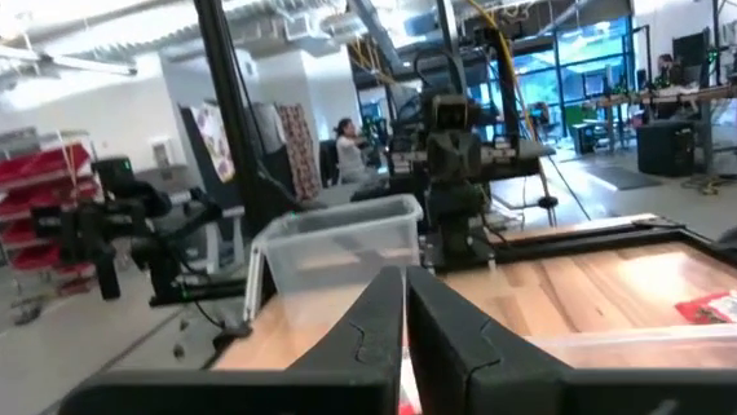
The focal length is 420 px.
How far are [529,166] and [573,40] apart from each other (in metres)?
5.477

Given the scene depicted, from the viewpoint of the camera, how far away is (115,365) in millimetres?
2497

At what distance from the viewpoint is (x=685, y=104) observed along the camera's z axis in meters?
4.671

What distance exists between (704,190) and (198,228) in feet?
14.317

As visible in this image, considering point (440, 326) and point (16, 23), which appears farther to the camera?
point (16, 23)

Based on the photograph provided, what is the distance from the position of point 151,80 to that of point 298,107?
1787mm

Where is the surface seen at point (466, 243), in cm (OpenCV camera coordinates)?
(17.7, 6.6, 76.2)

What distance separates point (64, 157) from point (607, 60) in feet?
22.217

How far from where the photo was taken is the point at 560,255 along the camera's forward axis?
73.1 cm

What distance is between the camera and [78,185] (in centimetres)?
460.8

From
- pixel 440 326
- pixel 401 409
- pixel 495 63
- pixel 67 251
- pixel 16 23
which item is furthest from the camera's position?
pixel 16 23

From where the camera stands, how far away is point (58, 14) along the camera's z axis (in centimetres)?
448.5

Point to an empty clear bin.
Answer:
[338,252]

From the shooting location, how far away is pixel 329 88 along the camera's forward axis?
5.697 meters

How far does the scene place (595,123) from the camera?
5.693m

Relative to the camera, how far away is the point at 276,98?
5.623 m

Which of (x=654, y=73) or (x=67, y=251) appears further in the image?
(x=654, y=73)

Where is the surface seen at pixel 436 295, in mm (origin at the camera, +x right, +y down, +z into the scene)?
(14, 18, 86)
